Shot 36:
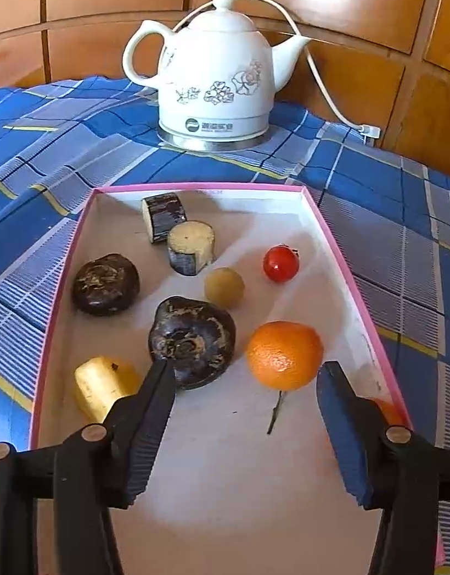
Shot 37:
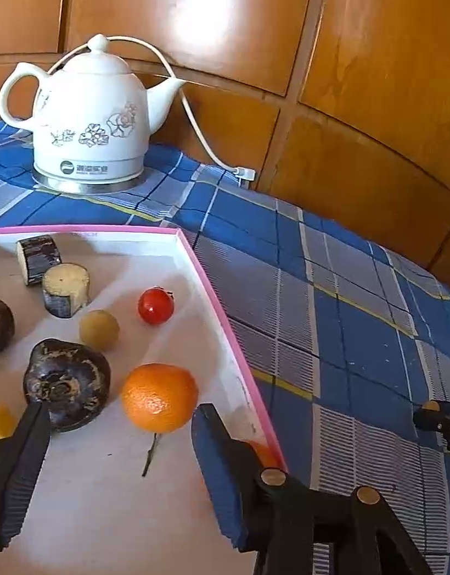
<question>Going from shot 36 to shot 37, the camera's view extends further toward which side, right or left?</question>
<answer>right</answer>
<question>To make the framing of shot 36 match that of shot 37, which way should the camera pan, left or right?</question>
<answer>right</answer>
